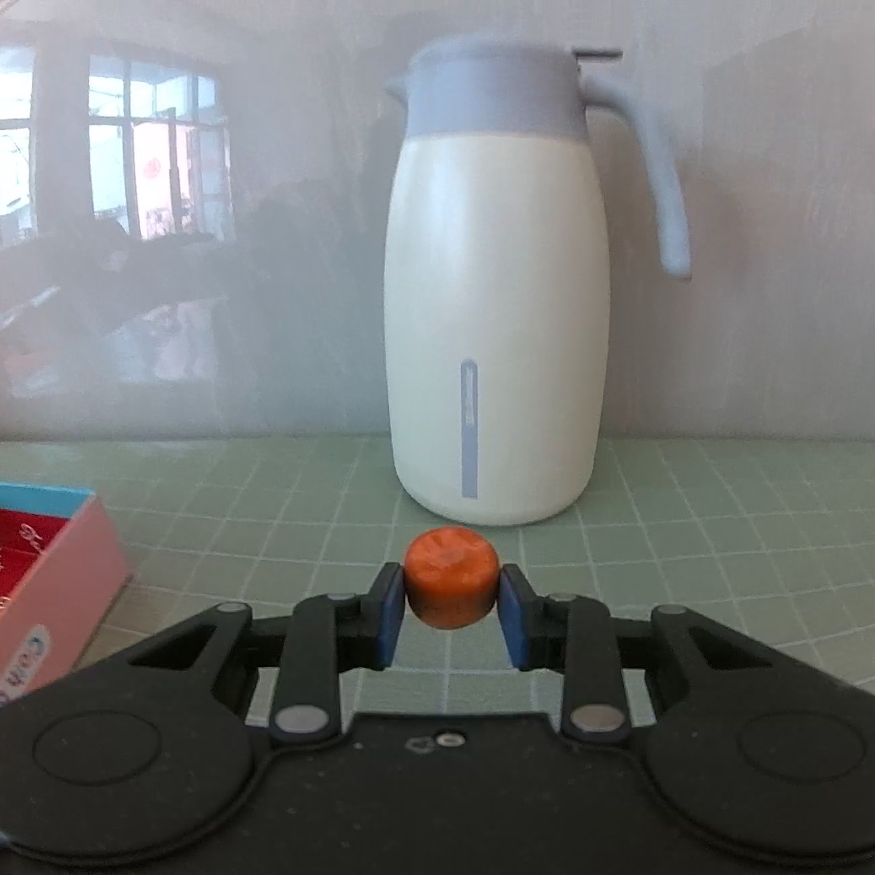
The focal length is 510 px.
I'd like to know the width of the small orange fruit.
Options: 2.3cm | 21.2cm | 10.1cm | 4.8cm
2.3cm
